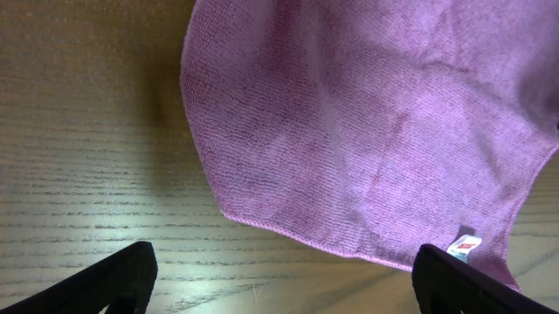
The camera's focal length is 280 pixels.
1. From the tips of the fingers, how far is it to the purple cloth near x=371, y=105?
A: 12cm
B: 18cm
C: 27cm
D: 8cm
A: 12cm
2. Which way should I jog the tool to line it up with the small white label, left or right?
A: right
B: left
A: right
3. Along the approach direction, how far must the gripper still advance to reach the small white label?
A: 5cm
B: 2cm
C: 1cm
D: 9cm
D: 9cm
